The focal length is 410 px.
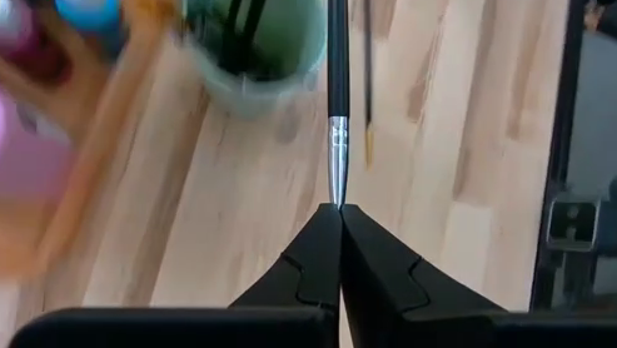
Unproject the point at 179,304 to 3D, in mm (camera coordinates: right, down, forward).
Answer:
(-95, 96, 300)

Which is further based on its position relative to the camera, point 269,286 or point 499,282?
point 499,282

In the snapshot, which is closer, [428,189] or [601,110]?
[428,189]

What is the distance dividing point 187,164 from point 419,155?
0.651ft

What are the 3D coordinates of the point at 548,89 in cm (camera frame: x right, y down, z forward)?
(23.8, -8.4, 40.2)

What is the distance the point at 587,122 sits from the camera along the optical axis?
1505 mm

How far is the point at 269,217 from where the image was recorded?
12.69 inches

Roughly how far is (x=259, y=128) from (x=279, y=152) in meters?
0.025

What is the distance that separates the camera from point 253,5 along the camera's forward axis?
0.238 metres

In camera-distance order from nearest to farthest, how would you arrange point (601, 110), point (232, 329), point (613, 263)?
point (232, 329) → point (613, 263) → point (601, 110)

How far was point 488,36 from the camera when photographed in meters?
0.392

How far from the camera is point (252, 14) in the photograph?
24.1cm

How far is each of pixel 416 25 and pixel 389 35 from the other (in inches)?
1.17

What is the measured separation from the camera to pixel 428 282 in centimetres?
6.7

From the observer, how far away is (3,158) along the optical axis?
0.170m

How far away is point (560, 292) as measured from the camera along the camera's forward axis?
1.201 ft

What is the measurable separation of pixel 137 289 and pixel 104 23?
185 millimetres

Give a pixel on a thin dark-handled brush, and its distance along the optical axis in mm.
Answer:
(337,44), 119 mm

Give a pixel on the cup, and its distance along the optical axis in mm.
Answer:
(253, 38), 260 mm
